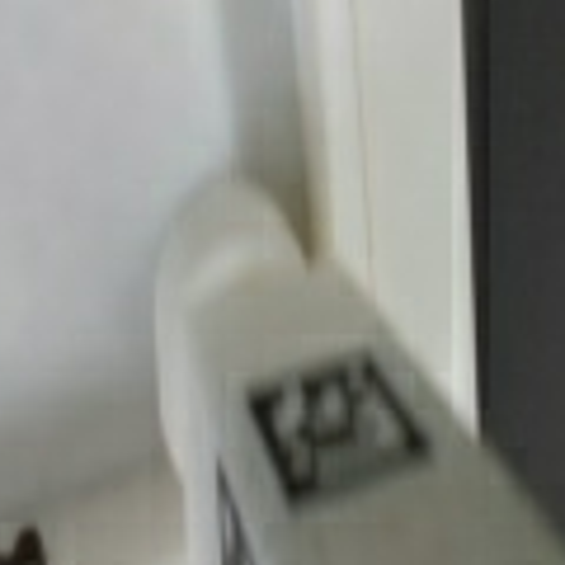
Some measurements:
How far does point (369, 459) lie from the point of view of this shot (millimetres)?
Its depth is about 97 mm.
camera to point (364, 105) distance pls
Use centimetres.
Estimated at 13.8 cm.
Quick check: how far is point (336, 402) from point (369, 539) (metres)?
I get 0.018 m.
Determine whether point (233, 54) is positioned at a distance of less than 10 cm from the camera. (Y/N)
N
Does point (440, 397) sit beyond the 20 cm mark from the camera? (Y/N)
N
